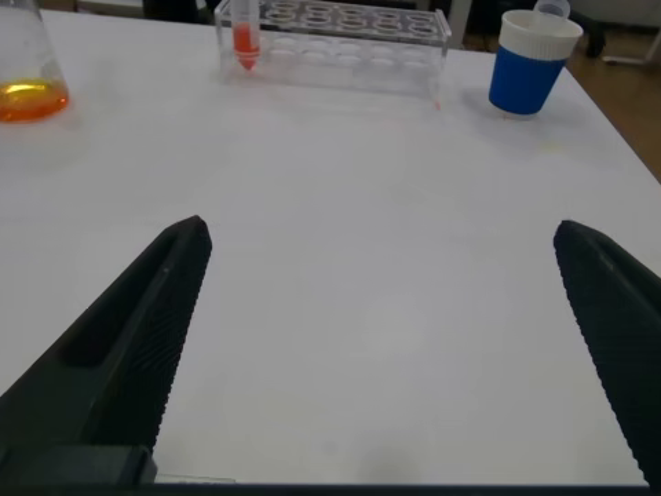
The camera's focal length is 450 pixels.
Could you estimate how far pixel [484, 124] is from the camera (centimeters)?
Around 47.0 cm.
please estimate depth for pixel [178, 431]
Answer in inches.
About 8.9 in.
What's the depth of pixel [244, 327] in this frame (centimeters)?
Close to 27.2 cm.
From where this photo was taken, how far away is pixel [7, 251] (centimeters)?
30.5 cm.
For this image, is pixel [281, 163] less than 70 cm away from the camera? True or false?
True.
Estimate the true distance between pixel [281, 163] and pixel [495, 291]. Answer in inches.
Roughly 8.3 in in a straight line.
